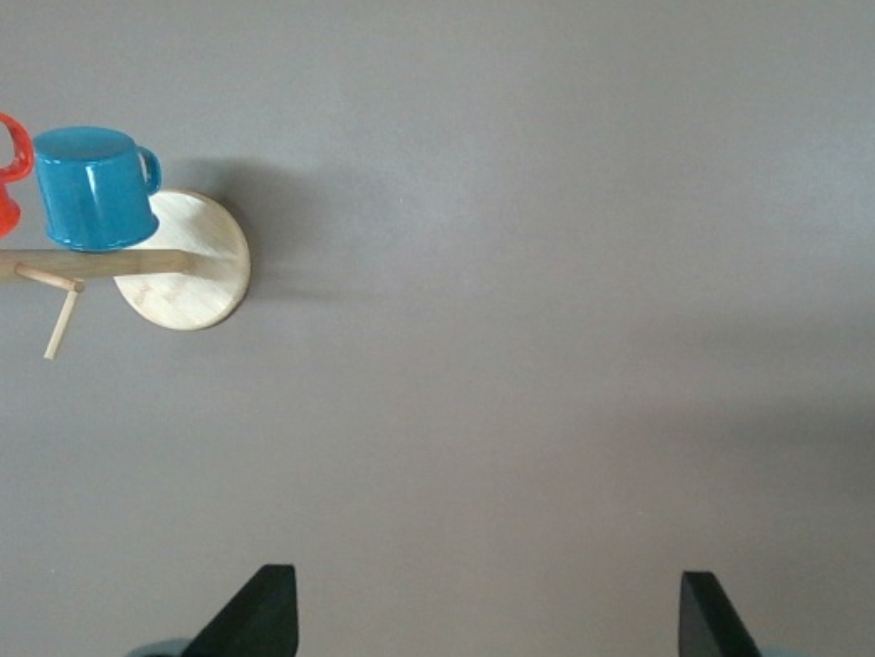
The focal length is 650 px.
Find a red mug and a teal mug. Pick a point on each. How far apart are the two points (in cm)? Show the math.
Red mug: pixel (0, 177), depth: about 37.1 cm
Teal mug: pixel (96, 191), depth: about 45.9 cm
Gap across the image: about 1.6 cm
Depth gap = 45.9 - 37.1 = 8.8 cm
Total distance = sqrt(gap across the image^2 + depth gap^2) = sqrt(1.6^2 + 8.8^2) = 8.9 cm
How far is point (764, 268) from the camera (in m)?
0.605
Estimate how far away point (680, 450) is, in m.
0.636
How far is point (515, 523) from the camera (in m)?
0.654
